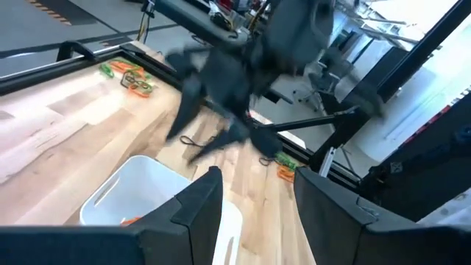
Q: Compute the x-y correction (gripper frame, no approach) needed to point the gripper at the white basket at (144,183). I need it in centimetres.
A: 16.2 centimetres left; 15.1 centimetres down
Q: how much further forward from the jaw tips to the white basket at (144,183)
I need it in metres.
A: roughly 0.238 metres
